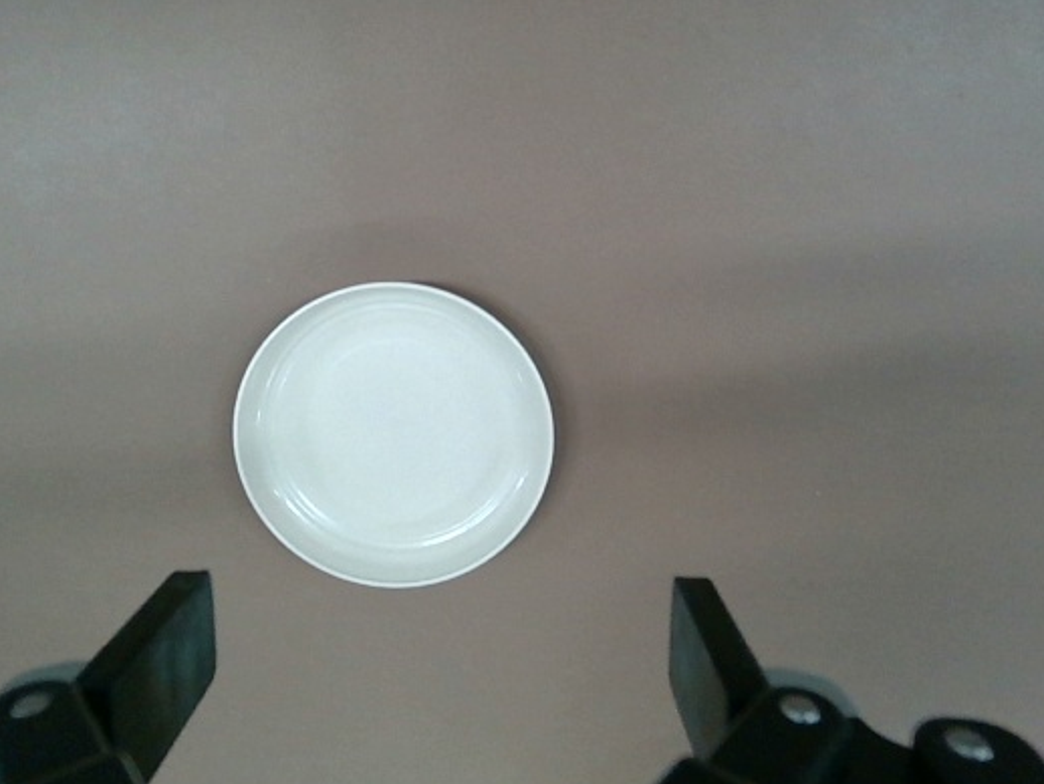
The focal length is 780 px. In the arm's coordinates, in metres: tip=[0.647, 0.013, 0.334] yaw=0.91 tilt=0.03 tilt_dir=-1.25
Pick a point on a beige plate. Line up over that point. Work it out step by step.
Beige plate: pixel (394, 436)
Where the gripper would land: (487, 333)
Gap right in the image ≈ -0.061 m
Gap up in the image ≈ -0.069 m
Image right, in the arm's axes = (cos(yaw), sin(yaw)) = (cos(0.91), sin(0.91)) = (0.614, 0.790)
Image up, in the arm's axes = (-sin(yaw), cos(yaw)) = (-0.790, 0.614)
Move = gap right × image right + gap up × image up = -0.061 × (0.614, 0.790) + (-0.069) × (-0.790, 0.614) = (0.017, -0.091) m
Target = tip + move = (0.647, 0.013) + (0.017, -0.091) = (0.664, -0.078) m
Length of the move = √(0.017² + (-0.091)²) = 0.093 m
Lined up before moving (within 0.02 m)? 0.093 ≥ 0.02, so no
